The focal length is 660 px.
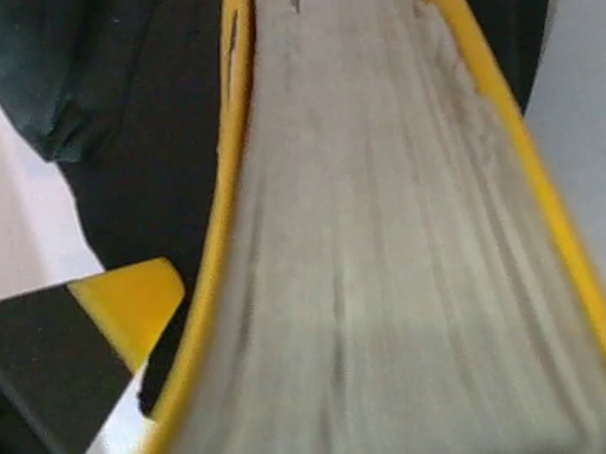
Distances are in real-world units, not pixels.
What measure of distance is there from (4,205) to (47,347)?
412 millimetres

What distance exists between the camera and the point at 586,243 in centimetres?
18.4

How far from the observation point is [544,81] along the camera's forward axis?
0.601 feet

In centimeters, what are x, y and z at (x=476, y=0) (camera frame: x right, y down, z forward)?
(4.9, -6.4, 18.2)

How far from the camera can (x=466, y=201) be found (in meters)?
0.06

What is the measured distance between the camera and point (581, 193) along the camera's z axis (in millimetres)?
183

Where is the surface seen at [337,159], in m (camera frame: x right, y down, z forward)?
(0.003, -0.006, 0.064)

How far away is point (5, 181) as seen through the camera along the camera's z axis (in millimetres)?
552

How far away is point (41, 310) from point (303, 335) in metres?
0.17

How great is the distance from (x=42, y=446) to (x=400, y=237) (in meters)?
0.18

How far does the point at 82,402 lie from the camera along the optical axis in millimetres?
204

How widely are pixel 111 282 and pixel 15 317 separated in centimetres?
3.0

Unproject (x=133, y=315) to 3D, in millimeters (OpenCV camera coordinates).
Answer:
(-55, 29, 215)

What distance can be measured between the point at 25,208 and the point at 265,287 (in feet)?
1.70

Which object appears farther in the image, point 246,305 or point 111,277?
point 111,277

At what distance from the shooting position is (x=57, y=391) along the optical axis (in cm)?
20.3

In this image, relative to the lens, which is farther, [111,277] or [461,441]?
[111,277]

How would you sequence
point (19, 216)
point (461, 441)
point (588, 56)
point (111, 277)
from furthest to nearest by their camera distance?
point (19, 216) → point (111, 277) → point (588, 56) → point (461, 441)

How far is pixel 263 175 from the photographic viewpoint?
0.207 feet

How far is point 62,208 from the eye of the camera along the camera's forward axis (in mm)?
471

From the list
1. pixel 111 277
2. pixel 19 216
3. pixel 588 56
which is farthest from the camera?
pixel 19 216

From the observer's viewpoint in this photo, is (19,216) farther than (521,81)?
Yes
